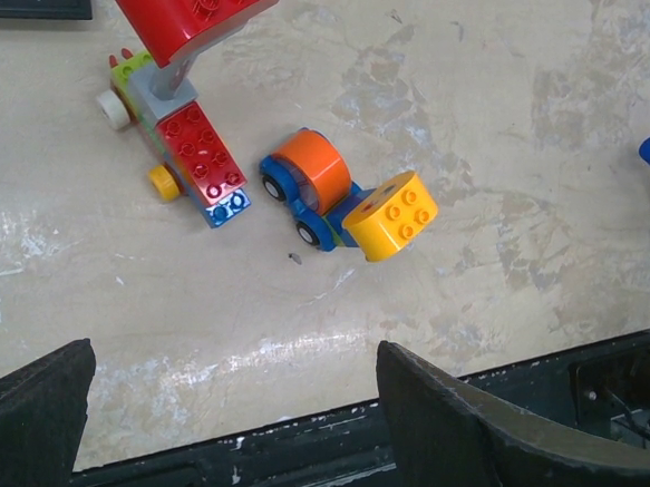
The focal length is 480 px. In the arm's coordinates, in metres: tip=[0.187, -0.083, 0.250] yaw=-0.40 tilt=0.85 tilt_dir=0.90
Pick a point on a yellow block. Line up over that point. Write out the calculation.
Yellow block: at (396, 212)
Going straight down, the gripper lands at: (158, 292)
Offset right in the picture ≈ 0.139 m
Offset up in the picture ≈ 0.059 m
Picture right, in the arm's axes = (cos(yaw), sin(yaw)) = (cos(-0.40), sin(-0.40)) = (0.921, -0.389)
Picture up, in the arm's axes = (-sin(yaw), cos(yaw)) = (0.389, 0.921)
Move = offset right × picture right + offset up × picture up = 0.139 × (0.921, -0.389) + 0.059 × (0.389, 0.921) = (0.151, 0.000) m
Goal = tip + move = (0.187, -0.083) + (0.151, 0.000) = (0.338, -0.083) m
Length of the move = √(0.151² + 0.000²) = 0.151 m
Already lined up (within 0.02 m)? 0.151 ≥ 0.02, so no
